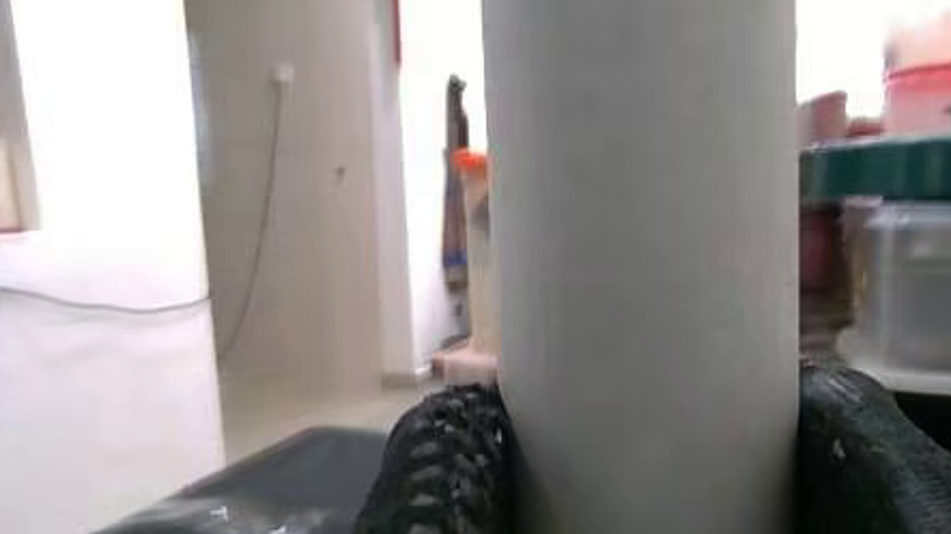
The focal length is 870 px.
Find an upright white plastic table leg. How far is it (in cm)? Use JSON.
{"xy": [635, 285], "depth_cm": 7.9}
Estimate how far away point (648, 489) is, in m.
0.082
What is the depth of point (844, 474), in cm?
7.9
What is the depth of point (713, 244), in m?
0.079
